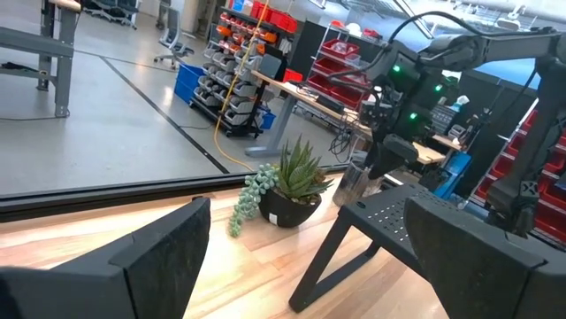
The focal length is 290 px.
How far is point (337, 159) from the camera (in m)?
3.104
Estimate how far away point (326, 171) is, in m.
0.728
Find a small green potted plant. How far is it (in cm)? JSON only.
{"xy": [281, 191], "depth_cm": 41.9}
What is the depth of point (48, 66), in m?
2.528
